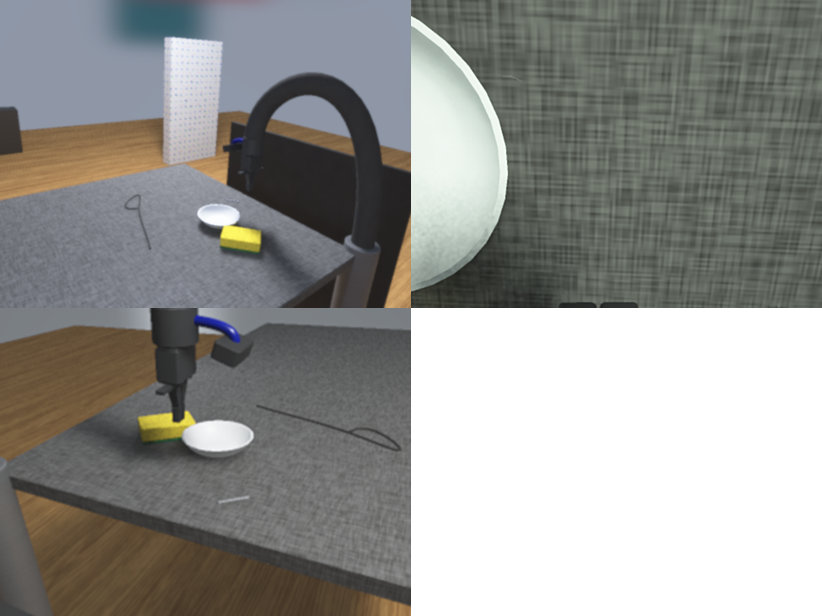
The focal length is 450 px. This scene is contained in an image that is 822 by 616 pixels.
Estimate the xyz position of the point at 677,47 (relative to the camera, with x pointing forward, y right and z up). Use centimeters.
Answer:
(19.3, 2.6, 4.5)

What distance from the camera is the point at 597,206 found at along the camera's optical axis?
0.217 meters

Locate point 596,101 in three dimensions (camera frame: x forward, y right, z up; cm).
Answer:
(20.0, -0.9, 2.3)

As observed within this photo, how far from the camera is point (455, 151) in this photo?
0.203 metres

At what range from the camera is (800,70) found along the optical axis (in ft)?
0.646

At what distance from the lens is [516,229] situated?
221 millimetres

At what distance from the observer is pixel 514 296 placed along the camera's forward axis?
0.768 ft

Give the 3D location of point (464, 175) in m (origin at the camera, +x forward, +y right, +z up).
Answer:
(0.202, -0.069, -0.010)

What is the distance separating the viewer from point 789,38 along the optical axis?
0.631ft

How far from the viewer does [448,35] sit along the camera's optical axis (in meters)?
0.190

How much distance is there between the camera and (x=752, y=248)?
22.6 cm

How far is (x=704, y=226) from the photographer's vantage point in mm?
222
